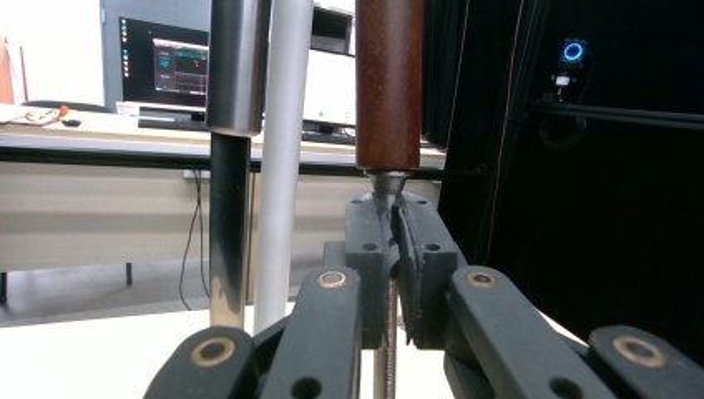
From where the camera stands, is the spot at (259, 62) or the spot at (303, 158) closer? Reply in plain English.
Answer: The spot at (259, 62) is in front.
From where the camera stands, is the spot at (557, 40) or the spot at (367, 108) closer? Reply in plain English.
Answer: The spot at (367, 108) is in front.
What distance separates the spot at (39, 193) from the camera? Reply in plain English.
Answer: Roughly 1.168 m.
I'd like the distance from the camera to the spot at (661, 105). Reply in plain English.
Answer: I'd estimate 1.031 m.
How far is it from the spot at (39, 193) over to the spot at (557, 40)? Reply in plain English.
Answer: The distance is about 1.860 m.
